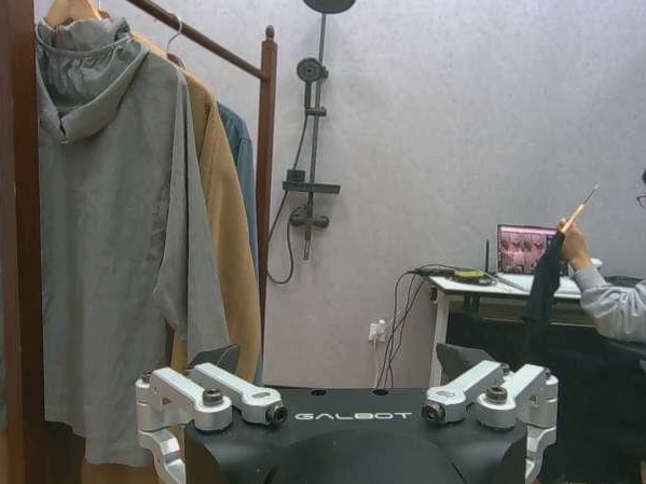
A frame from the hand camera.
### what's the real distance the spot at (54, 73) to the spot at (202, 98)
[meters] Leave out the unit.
0.23

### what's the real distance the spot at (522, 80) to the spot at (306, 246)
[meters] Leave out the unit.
1.32

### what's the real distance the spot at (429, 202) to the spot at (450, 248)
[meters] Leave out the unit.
0.26

